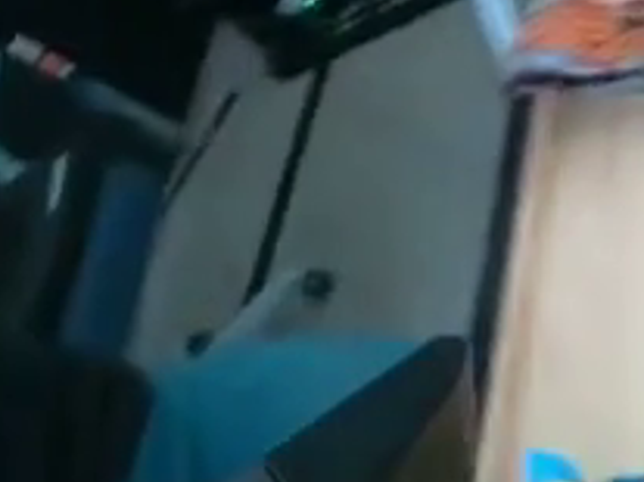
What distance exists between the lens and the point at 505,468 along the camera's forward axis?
0.463m

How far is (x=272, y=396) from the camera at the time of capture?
687mm

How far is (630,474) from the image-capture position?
1.329 feet

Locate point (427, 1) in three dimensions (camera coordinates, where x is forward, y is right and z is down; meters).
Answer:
(0.717, 0.077, -0.173)

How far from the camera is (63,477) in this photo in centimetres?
65.0

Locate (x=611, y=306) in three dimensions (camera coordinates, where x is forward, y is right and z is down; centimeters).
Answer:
(46.0, 13.7, 3.2)

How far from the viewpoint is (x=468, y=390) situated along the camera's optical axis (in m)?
0.099

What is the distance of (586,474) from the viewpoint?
42.4cm

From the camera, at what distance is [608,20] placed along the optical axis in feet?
1.694

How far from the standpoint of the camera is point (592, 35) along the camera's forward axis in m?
0.519

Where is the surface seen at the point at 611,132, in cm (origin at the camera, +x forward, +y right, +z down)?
(51.9, 15.5, -5.9)

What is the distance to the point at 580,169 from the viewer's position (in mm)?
522
